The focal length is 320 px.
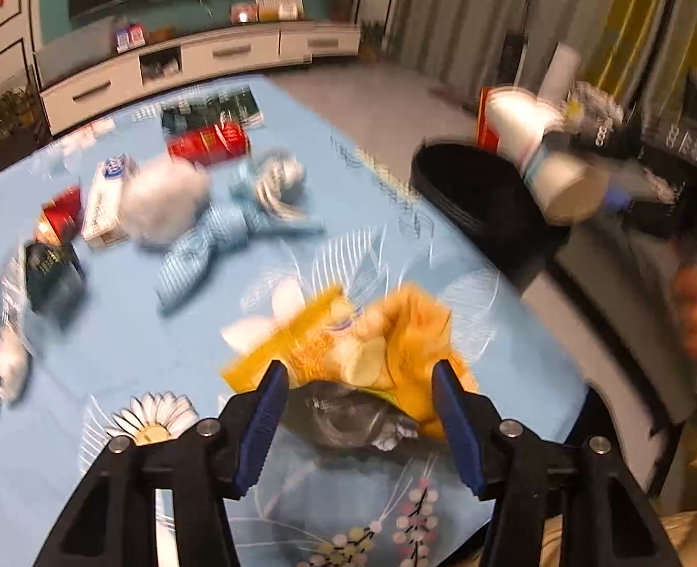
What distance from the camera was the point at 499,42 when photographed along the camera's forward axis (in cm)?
147.8

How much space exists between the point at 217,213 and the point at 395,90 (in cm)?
192.3

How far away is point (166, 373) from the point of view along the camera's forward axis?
17.6 cm

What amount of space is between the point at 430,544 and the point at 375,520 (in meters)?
0.037

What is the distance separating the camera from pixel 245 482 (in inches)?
2.49

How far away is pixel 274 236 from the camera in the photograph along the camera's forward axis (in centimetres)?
25.7

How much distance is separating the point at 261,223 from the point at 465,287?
17.2 cm

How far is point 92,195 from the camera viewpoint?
0.237 meters

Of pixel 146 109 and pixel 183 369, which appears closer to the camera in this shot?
pixel 183 369

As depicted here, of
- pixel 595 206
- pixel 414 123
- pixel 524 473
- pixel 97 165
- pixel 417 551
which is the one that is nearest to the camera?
pixel 524 473

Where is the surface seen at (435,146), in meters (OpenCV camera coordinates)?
(0.114, -0.183, 0.386)

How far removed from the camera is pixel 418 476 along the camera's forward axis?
0.159 metres

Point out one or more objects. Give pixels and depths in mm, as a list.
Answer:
- blue table (113, 327): 187 mm
- yellow chip bag (372, 338): 147 mm
- cup (553, 182): 155 mm
- dark crumpled wrapper (346, 415): 145 mm
- white plastic wad (164, 203): 205 mm
- bin (475, 198): 463 mm

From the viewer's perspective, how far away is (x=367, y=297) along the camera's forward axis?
23.2cm

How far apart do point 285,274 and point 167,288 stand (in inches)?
3.47

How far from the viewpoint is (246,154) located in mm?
322

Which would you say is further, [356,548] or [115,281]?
[115,281]

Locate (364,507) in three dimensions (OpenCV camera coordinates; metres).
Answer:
(0.008, 0.124, 0.145)
